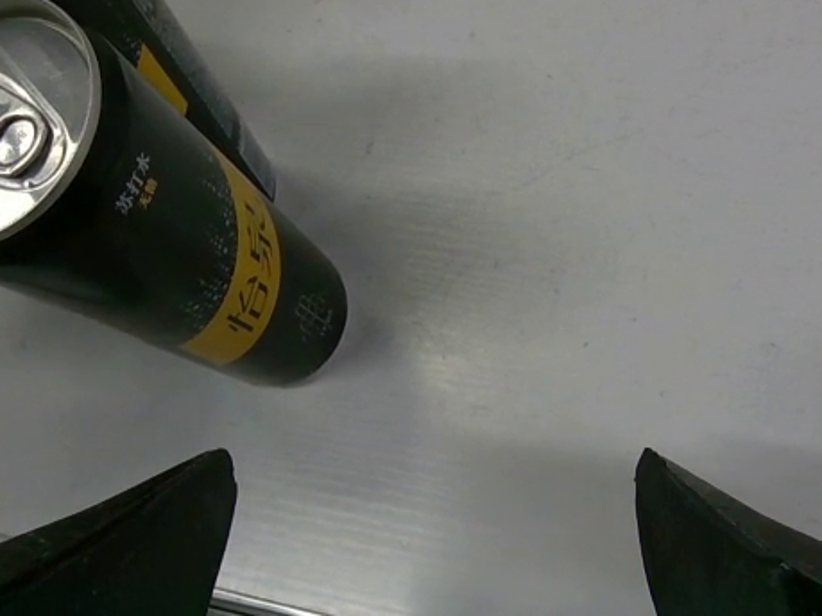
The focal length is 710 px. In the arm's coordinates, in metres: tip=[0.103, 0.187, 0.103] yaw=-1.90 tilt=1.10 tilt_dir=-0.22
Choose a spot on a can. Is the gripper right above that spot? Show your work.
Can: at (31, 158)
Spot straight below the gripper: (501, 500)
Gap right in the image ≈ -0.067 m
Gap up in the image ≈ 0.055 m
Image right, in the arm's axes = (cos(yaw), sin(yaw)) = (cos(-1.90), sin(-1.90)) = (-0.323, -0.946)
Image up, in the arm's axes = (-sin(yaw), cos(yaw)) = (0.946, -0.323)
Move = gap right × image right + gap up × image up = -0.067 × (-0.323, -0.946) + 0.055 × (0.946, -0.323) = (0.074, 0.046) m
New position = tip + move = (0.103, 0.187) + (0.074, 0.046) = (0.177, 0.233) m
Length of the move = √(0.074² + 0.046²) = 0.087 m
Lined up (within 0.02 m)? 0.087 ≥ 0.02, so no
